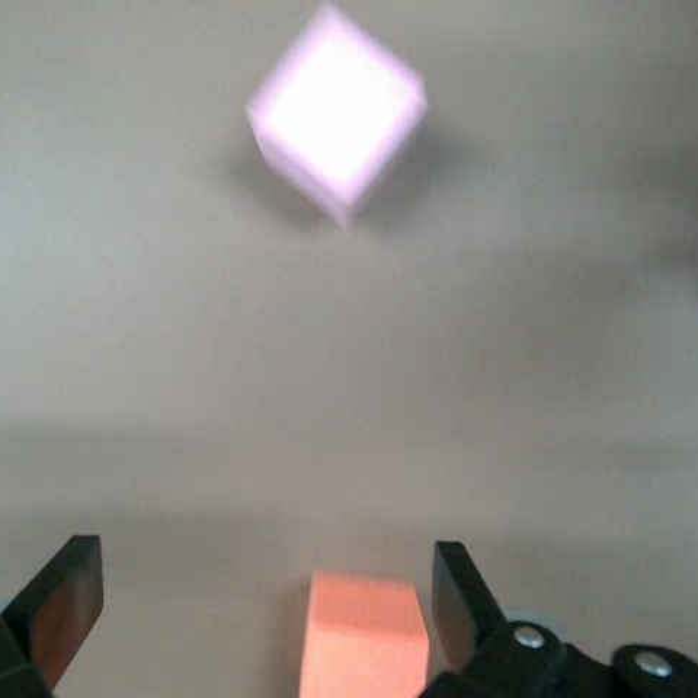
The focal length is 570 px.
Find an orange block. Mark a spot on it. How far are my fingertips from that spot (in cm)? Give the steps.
Where the fingertips would meet: at (268, 568), depth ≈ 16.4 cm
Orange block: at (365, 631), depth ≈ 26.8 cm
Forward = object depth - fingertip depth = 26.8 - 16.4 = 10.4 cm
Right of the fingertips ≈ 4.0 cm
Down from the fingertips ≈ 7.0 cm
Straight-line distance = √(forward² + right² + down²) = √(10.4² + 4.0² + 7.0²) = 13.2 cm
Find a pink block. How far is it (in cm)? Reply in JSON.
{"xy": [338, 108], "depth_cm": 26.0}
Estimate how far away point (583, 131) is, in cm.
31.3
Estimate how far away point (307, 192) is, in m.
0.318
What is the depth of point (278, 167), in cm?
32.0
